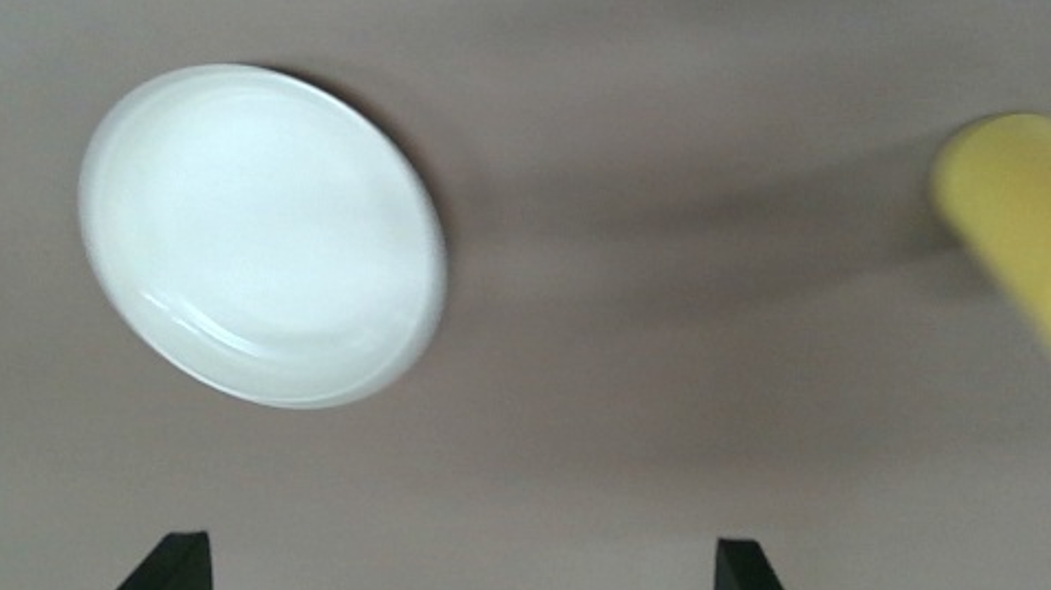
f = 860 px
1. Would the plate at pixel <265, 241> turn out narrow enough for fingers spreading to 99 millimeters? Format: JSON
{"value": false}
2. The camera is staying still. Which way should the plate at pixel <265, 241> move so it's centred from side to side in the photo? Format: JSON
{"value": "right"}
